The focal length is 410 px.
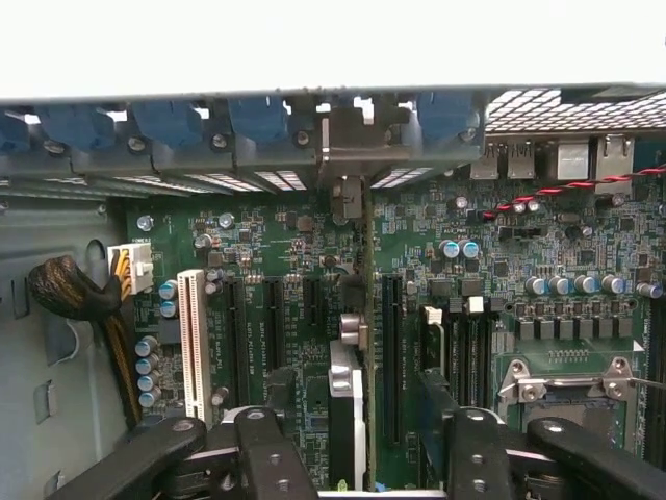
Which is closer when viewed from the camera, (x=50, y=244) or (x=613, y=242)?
(x=50, y=244)

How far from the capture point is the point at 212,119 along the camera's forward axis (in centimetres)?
9.8

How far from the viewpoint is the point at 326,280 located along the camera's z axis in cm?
21.3

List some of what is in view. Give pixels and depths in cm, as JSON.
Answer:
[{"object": "motherboard", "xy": [280, 250], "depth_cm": 21.1}, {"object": "thin dark gpu card", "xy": [367, 311], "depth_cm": 14.8}]

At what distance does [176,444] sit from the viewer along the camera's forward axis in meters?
0.09

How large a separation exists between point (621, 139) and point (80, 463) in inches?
10.95

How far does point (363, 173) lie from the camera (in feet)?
0.42

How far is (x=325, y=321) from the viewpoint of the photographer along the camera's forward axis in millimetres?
215

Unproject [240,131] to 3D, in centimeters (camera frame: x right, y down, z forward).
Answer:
(-2.1, -2.8, 9.3)

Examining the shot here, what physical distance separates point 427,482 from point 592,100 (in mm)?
208

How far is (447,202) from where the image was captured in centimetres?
20.9

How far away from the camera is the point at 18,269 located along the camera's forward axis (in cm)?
14.6

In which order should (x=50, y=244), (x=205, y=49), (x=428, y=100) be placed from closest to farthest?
(x=205, y=49)
(x=428, y=100)
(x=50, y=244)

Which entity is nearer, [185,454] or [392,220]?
[185,454]

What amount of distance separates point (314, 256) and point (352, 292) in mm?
64

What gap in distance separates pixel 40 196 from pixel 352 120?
0.401 feet

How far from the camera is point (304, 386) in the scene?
218mm

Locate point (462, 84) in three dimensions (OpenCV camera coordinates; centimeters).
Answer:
(1.9, -2.5, 6.0)
